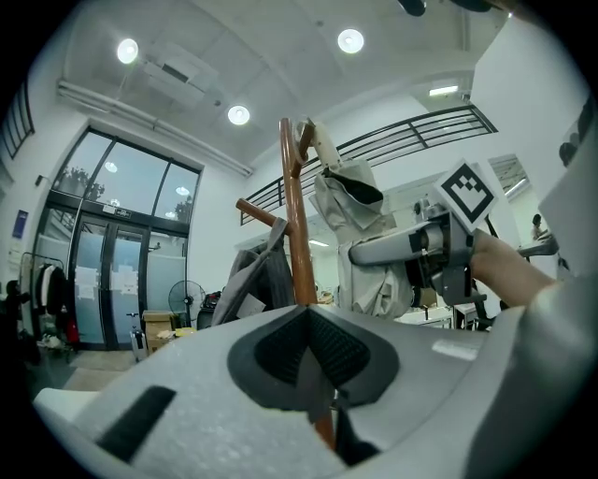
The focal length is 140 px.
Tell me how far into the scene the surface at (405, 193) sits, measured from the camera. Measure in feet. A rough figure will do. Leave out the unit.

7

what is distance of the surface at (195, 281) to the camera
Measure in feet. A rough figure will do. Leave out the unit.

8

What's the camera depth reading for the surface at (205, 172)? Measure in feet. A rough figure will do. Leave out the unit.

10

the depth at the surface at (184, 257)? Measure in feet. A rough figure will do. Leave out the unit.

9

